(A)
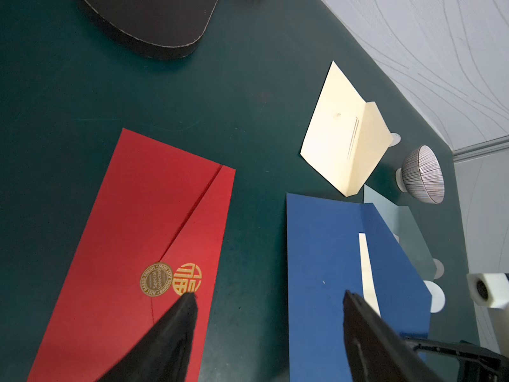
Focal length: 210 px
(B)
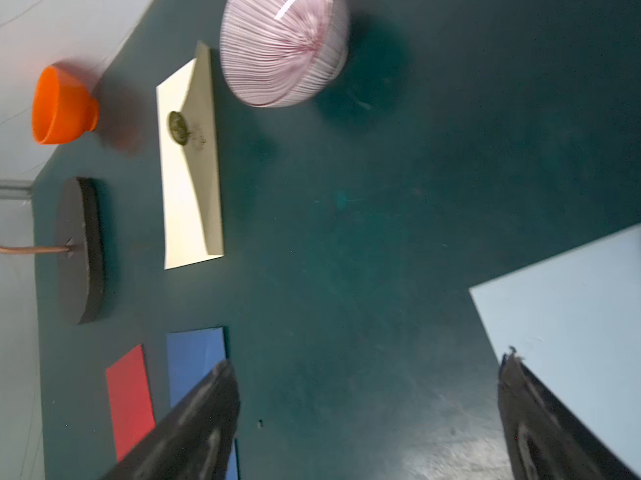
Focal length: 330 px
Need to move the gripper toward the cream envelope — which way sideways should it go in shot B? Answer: left
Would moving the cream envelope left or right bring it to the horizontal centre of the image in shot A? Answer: left
